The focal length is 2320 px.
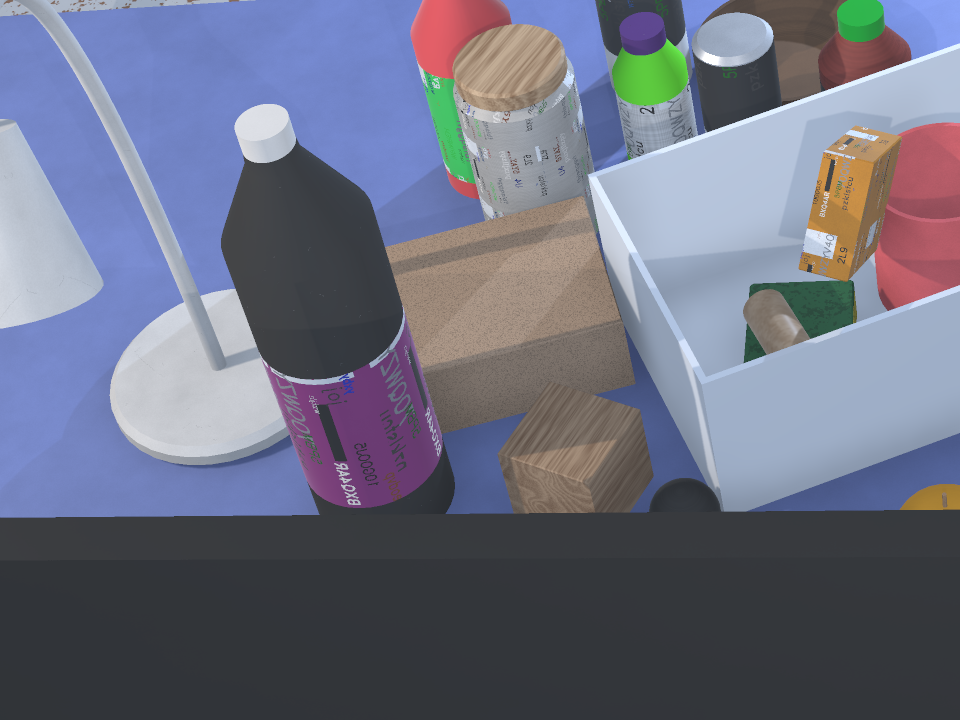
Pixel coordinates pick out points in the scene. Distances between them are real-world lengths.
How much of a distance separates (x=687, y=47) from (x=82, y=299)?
2.116 feet

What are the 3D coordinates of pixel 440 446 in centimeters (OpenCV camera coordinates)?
(-2.4, 5.3, 142.1)

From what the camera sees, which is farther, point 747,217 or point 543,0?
point 543,0

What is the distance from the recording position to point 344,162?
1.69 m

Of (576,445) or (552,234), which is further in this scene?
(552,234)

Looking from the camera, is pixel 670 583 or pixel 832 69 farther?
pixel 832 69

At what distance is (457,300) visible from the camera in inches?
58.51

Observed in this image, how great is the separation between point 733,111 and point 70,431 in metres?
0.49

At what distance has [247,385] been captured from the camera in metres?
1.53

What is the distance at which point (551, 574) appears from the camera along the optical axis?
0.80 metres

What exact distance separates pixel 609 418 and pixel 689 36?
43.9cm

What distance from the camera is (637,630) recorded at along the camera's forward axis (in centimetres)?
81.6

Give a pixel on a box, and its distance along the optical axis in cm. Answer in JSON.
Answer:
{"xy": [849, 203], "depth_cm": 133.9}

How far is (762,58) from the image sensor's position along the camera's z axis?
1.49 m

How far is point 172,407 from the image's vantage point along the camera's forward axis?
5.006 feet

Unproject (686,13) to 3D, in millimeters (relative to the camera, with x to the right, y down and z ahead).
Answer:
(155, -260, 1737)

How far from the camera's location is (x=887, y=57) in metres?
1.51

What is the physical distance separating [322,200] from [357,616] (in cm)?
46.5
